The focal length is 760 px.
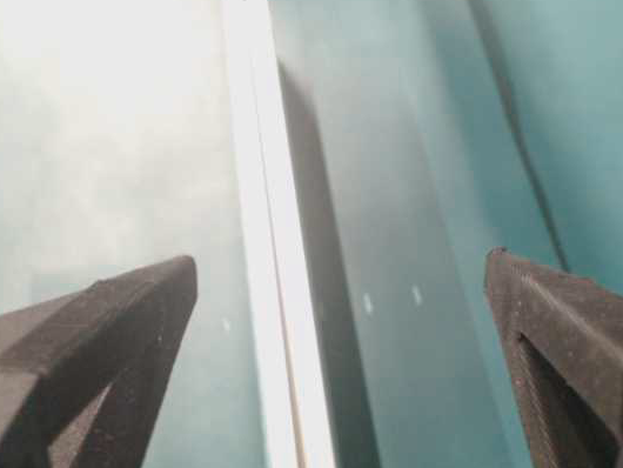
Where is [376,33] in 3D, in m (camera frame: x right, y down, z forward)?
(0.051, -0.155, 0.597)

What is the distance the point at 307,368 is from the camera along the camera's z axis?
0.41m

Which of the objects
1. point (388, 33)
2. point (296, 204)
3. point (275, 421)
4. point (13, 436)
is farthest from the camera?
point (388, 33)

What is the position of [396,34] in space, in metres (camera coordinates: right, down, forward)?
(0.066, -0.154, 0.594)

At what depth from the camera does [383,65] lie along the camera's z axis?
1.891ft

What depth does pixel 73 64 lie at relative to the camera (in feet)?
2.02

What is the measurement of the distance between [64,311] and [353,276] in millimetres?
370

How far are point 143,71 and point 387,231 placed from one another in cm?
24.6

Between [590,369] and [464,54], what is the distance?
1.653ft

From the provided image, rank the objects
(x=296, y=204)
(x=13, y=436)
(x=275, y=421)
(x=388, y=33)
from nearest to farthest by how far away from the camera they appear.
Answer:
(x=13, y=436)
(x=275, y=421)
(x=296, y=204)
(x=388, y=33)

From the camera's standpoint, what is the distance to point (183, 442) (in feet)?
1.39

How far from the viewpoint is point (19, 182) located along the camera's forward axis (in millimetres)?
550

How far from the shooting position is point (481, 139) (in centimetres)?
52.6

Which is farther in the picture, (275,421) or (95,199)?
(95,199)

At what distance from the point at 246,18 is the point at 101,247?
0.664ft

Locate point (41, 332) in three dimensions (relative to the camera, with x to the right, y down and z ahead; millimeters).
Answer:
(-35, 13, 100)

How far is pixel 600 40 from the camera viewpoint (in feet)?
1.86

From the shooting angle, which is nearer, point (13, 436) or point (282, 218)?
point (13, 436)

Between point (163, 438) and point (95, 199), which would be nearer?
point (163, 438)

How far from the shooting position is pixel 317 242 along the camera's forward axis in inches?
19.34

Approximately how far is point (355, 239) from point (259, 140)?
0.09 metres

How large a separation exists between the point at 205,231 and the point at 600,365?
0.42 metres

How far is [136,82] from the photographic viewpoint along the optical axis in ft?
1.96
